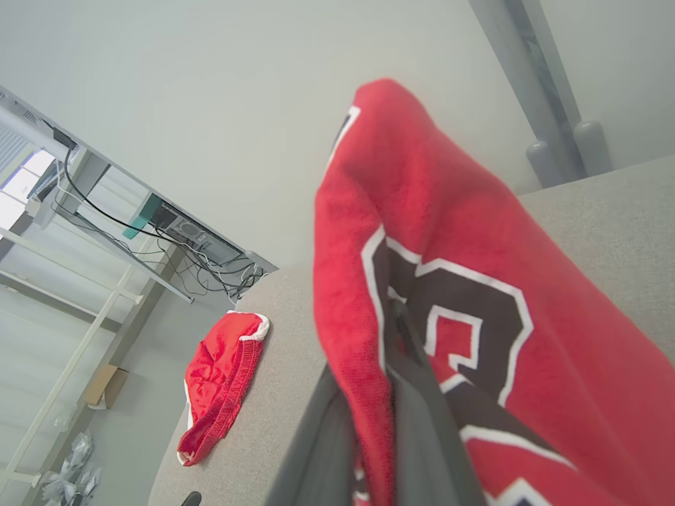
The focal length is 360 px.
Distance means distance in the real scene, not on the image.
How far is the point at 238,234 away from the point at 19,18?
634 mm

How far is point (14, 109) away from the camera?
3.383 ft

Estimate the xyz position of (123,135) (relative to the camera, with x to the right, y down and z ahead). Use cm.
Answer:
(-48.3, -26.7, 85.3)

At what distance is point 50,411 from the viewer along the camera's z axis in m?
1.895

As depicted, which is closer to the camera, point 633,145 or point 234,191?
point 633,145

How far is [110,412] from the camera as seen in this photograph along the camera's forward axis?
192.7 cm

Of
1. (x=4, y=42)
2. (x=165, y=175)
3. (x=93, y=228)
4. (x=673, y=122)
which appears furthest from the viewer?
(x=93, y=228)

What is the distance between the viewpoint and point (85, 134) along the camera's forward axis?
878mm

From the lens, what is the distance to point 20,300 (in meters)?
1.870

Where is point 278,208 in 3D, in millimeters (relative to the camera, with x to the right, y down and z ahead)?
(-148, -114, 938)

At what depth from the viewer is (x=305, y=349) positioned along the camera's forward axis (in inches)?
18.78

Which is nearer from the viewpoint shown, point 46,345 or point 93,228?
point 93,228

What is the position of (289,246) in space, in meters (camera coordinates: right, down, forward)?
(-0.139, -0.019, 1.087)

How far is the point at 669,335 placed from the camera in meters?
0.210

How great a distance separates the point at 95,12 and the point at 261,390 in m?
0.672

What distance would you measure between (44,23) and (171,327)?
5.014 ft

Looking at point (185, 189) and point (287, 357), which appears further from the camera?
point (185, 189)

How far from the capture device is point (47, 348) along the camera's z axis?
1922 mm

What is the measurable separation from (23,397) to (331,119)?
2.151 metres

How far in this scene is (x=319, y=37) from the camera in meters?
0.549

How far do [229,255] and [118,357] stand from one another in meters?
0.937

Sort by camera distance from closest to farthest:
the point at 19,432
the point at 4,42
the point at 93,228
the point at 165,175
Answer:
1. the point at 4,42
2. the point at 165,175
3. the point at 93,228
4. the point at 19,432

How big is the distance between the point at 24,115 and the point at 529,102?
1.287 meters
